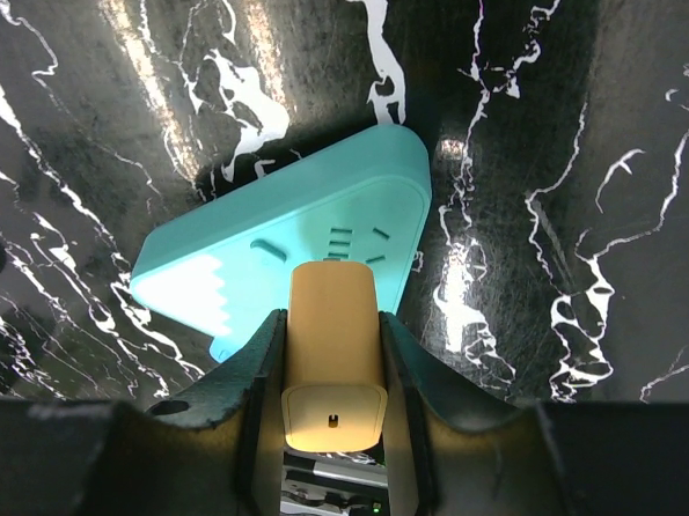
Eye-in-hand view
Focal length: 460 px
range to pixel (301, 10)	0.145 m.
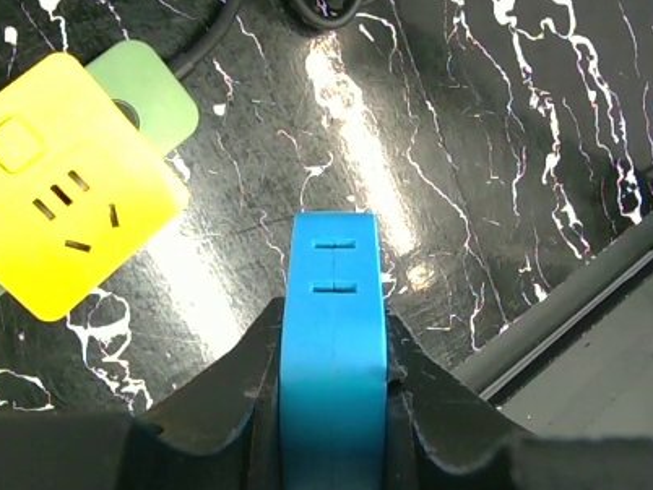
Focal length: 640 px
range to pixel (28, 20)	0.257 m.
